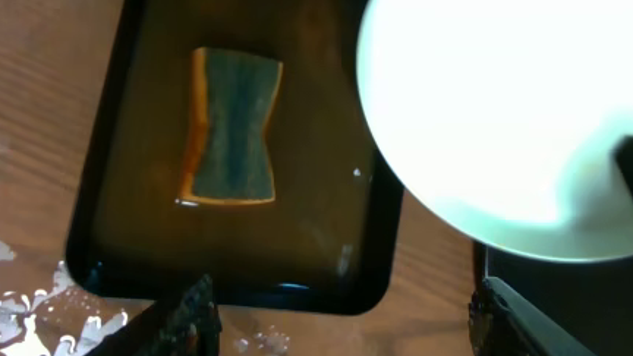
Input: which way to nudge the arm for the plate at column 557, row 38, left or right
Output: right
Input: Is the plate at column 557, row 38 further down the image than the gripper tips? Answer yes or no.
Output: No
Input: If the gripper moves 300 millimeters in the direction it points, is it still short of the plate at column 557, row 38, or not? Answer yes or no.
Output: No
